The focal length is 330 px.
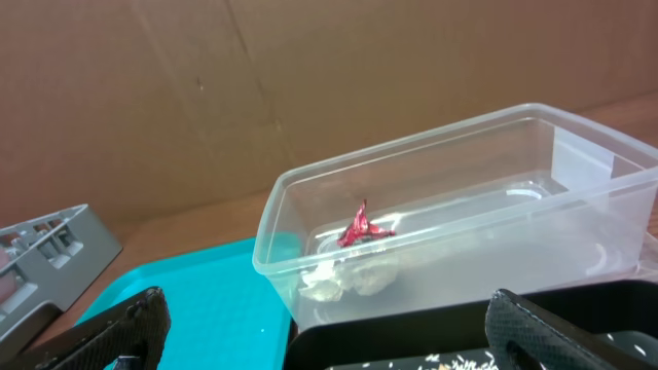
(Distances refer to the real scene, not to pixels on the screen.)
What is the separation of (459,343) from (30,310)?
0.547 meters

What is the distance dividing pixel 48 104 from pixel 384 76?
61.9 cm

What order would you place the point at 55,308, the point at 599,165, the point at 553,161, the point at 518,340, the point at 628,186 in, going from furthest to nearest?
the point at 55,308 > the point at 553,161 > the point at 599,165 > the point at 628,186 > the point at 518,340

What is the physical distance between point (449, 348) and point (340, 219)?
21.9 cm

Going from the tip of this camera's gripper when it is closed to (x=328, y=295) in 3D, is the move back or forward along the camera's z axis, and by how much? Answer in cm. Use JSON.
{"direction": "forward", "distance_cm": 18.4}

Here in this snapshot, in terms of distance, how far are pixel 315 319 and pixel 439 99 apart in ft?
1.412

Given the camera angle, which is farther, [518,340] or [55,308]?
[55,308]

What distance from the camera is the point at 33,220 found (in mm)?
623

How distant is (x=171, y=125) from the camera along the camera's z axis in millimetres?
621

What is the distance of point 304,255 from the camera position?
0.416 meters

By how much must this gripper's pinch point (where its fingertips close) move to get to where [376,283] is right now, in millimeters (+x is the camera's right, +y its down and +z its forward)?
(41, 46, 176)

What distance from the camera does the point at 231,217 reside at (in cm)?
61.1

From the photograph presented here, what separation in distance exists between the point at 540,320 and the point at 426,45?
0.534m

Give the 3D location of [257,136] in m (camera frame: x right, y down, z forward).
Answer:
(-0.127, -0.088, 0.620)

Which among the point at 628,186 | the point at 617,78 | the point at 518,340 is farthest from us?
the point at 617,78

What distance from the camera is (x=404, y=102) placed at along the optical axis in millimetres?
574

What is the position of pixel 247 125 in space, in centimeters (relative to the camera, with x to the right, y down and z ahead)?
(-14.5, -10.6, 61.2)

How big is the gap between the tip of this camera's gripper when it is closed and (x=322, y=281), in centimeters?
17.9

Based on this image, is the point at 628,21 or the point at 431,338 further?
the point at 628,21

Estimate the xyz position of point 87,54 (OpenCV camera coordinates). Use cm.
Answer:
(-41.2, -22.3, 57.0)

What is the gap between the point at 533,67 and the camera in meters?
0.538

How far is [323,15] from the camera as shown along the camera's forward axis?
0.520 m

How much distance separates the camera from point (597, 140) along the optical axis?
29.3cm

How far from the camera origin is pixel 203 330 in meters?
0.369

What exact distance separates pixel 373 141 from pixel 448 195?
21.1cm

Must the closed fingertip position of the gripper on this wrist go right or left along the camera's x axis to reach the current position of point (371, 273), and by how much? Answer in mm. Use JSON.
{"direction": "right", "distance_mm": 36}

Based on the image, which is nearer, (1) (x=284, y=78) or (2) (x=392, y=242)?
(2) (x=392, y=242)
